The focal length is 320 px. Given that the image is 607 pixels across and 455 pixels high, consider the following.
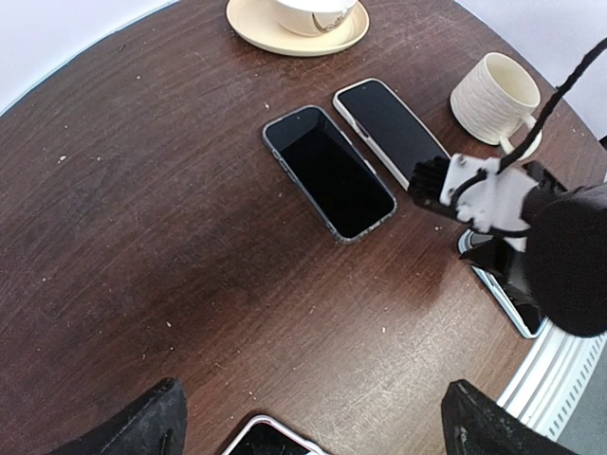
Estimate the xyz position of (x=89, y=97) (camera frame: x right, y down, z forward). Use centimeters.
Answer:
(-28.6, -18.0, 31.5)

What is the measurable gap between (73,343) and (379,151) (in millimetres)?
369

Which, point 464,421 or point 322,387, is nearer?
point 464,421

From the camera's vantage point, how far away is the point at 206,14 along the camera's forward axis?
38.1 cm

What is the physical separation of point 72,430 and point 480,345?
422 millimetres

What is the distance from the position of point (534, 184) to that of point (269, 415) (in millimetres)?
280

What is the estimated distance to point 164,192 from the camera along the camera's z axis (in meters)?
0.29

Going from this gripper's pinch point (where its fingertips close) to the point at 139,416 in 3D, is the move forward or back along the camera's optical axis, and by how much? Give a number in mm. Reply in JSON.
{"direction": "back", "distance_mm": 27}

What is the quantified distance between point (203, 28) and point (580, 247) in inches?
18.97

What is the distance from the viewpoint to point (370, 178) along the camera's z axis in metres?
0.32

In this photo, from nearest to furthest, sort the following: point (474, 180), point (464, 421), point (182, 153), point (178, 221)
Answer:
point (464, 421) < point (474, 180) < point (178, 221) < point (182, 153)

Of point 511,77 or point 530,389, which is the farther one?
point 511,77

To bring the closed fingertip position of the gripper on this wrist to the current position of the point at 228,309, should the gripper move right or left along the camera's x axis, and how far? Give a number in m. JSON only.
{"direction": "left", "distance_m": 0.075}

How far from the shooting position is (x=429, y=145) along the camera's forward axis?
1.113ft

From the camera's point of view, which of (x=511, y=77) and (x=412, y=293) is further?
(x=511, y=77)

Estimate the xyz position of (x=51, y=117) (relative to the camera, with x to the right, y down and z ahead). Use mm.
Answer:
(-339, -157, 300)

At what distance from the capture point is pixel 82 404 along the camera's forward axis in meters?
0.22

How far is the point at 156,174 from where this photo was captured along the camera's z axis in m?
0.30

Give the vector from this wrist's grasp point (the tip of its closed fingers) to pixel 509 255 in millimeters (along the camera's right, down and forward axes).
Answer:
(137, -40, 101)

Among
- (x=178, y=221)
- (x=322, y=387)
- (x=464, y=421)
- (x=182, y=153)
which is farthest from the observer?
(x=182, y=153)

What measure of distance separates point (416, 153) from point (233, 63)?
248 mm

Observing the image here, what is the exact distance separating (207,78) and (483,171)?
321mm

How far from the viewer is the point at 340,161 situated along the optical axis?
31.8 cm

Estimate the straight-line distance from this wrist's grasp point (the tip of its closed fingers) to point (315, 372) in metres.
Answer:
0.18

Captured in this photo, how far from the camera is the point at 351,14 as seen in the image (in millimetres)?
384

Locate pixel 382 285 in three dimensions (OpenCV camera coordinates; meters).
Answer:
(0.067, 0.046, 0.295)

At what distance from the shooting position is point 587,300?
0.288 ft
